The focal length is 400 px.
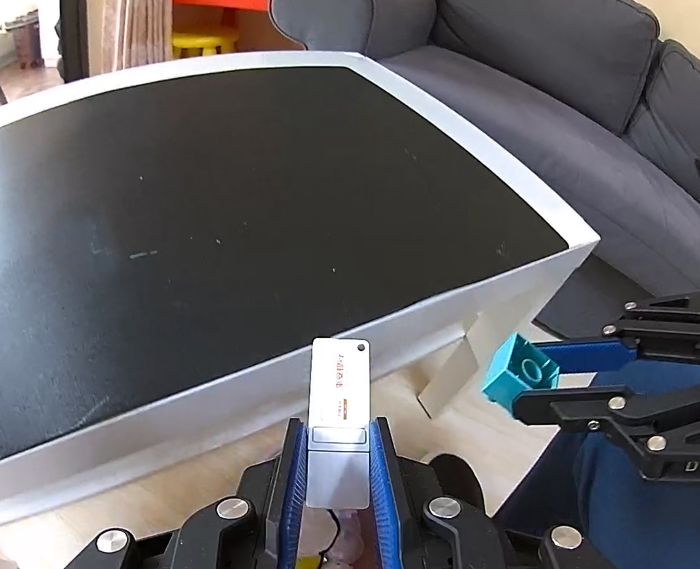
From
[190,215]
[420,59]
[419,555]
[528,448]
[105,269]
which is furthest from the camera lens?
[420,59]

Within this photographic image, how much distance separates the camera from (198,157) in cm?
31.6

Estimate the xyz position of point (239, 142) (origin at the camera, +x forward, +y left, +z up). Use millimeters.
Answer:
(343, 100, 134)

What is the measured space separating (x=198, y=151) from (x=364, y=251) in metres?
0.180

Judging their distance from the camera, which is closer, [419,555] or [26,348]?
[419,555]

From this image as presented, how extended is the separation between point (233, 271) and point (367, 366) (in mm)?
136

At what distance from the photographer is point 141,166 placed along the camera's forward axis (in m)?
0.296

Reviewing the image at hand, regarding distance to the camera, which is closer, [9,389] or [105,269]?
[9,389]

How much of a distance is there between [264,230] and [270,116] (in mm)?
194

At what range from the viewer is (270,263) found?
247 millimetres

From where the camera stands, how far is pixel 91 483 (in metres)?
0.297

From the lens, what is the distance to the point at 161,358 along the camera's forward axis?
0.186m

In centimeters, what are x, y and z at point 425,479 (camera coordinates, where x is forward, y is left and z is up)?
(8.8, -1.9, -4.7)

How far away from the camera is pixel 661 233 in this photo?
1.974ft

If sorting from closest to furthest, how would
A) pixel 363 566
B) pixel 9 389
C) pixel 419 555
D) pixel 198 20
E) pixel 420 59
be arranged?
pixel 419 555 → pixel 9 389 → pixel 363 566 → pixel 420 59 → pixel 198 20

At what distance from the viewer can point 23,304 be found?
18.5 cm

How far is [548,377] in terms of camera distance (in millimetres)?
175

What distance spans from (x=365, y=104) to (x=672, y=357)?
436mm

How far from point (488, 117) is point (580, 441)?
1.844ft

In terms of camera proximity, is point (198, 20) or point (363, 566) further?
point (198, 20)

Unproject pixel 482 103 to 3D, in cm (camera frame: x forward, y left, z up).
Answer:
(64.9, -24.2, 33.8)

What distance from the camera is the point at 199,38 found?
117.0 cm

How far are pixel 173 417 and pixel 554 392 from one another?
185 mm
